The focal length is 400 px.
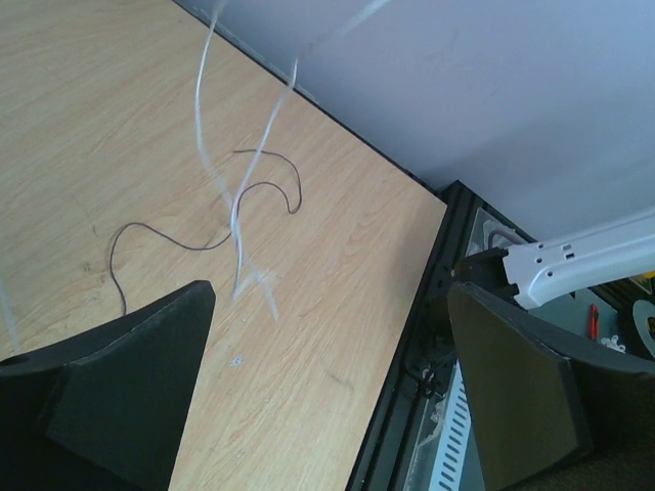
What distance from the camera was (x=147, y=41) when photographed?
0.603 meters

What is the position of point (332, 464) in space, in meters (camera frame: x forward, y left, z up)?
(0.421, -0.004, -0.232)

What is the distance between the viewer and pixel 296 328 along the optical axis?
0.480m

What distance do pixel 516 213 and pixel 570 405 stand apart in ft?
2.550

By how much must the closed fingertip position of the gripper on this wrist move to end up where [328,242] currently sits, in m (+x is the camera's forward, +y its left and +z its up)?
(0.415, -0.006, 0.023)

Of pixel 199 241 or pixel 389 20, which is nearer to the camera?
pixel 199 241

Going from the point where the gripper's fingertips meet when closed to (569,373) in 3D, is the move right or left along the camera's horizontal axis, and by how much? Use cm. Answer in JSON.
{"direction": "right", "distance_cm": 5.0}

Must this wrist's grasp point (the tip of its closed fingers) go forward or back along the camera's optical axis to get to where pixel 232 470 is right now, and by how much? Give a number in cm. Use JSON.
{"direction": "forward", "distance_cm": 23.0}

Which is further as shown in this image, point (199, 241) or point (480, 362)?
point (199, 241)

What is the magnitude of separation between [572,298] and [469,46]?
494 mm

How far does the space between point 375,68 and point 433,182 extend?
249 millimetres

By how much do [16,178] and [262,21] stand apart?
0.485 meters

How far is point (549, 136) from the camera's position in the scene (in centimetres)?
65.0

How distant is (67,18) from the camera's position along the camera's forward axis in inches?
21.84

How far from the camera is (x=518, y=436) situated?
0.304ft

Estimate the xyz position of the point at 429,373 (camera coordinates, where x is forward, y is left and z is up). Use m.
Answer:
(0.517, -0.131, -0.165)

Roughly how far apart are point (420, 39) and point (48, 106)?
20.80 inches

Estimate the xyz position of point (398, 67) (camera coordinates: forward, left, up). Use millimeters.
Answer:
(669, -119, 301)

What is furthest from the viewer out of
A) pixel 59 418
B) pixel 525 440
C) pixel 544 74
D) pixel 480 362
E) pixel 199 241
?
pixel 544 74

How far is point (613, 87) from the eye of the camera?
0.566 meters

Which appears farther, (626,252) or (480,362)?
(626,252)

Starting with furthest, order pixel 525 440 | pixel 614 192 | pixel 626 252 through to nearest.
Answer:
pixel 614 192, pixel 626 252, pixel 525 440

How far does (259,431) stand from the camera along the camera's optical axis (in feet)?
1.334

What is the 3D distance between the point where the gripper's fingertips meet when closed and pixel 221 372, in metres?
0.310

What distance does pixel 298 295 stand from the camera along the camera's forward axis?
0.503m

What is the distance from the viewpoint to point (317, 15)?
2.176 feet

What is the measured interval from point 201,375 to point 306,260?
19.8 cm
